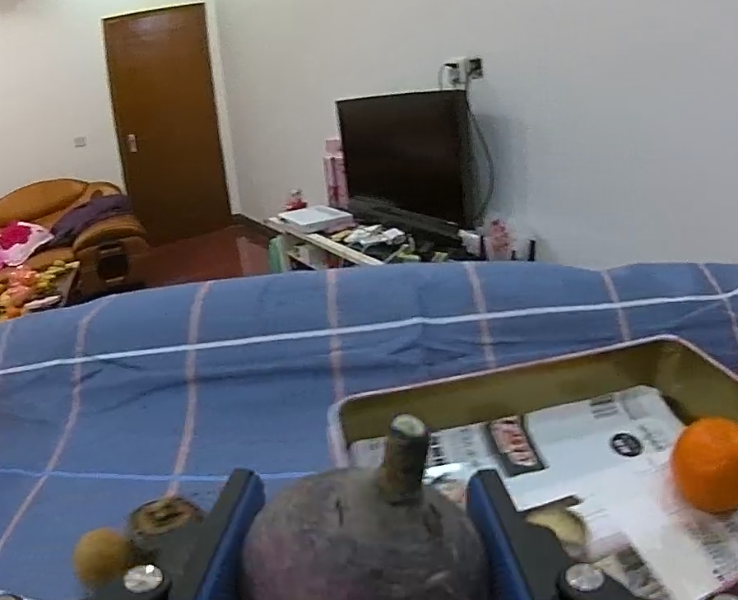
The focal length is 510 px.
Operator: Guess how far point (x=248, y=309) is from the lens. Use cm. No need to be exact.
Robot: That's 31 centimeters.
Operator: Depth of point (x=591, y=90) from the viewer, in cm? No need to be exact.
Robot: It's about 117 centimeters away.
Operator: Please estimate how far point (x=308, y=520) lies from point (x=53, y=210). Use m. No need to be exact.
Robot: I'd say 3.89 meters.
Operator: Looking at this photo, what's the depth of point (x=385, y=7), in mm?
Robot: Depth: 1828 millimeters.
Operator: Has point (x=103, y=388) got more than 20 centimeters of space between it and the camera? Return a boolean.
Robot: True
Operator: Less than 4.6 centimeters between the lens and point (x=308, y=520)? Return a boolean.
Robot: False
